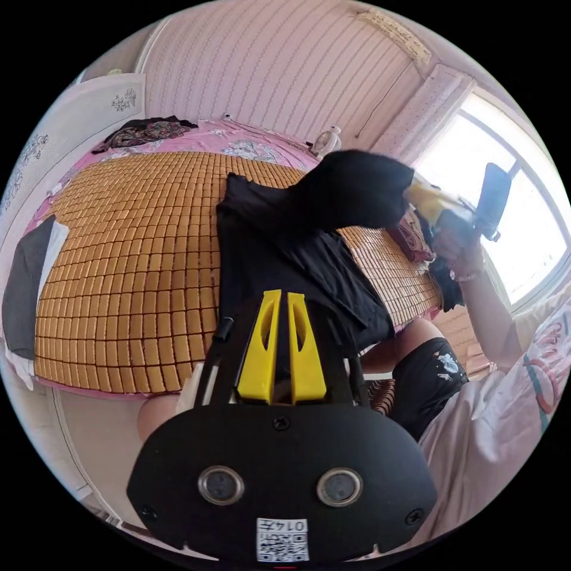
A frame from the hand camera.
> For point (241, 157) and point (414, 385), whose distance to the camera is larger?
point (241, 157)
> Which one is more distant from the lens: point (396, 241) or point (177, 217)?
point (396, 241)
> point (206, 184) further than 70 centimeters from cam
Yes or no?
no
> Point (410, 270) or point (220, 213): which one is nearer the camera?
point (220, 213)
